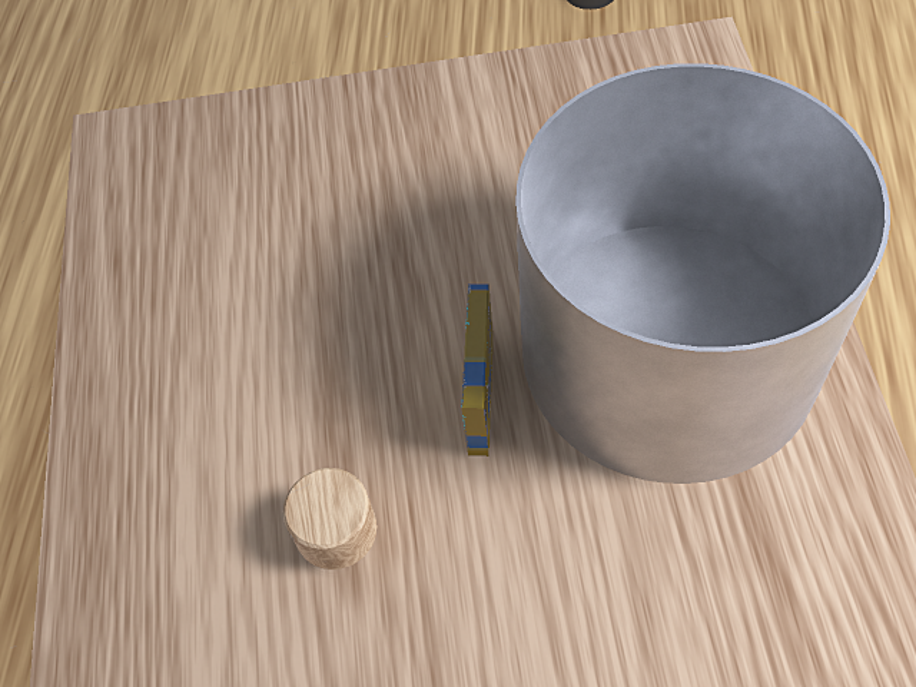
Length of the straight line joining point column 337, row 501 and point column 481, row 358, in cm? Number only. 9.4
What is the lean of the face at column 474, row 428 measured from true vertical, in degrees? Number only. 0
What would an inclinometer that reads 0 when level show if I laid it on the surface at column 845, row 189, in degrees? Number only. 90
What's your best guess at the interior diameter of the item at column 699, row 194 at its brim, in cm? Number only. 15.0
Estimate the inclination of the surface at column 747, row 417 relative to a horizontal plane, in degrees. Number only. 90
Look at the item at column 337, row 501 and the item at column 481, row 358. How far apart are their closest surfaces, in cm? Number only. 5.4
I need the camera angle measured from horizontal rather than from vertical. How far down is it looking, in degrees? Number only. 58
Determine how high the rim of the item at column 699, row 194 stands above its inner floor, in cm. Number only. 11.9
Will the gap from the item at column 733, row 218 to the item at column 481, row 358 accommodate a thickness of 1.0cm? Yes
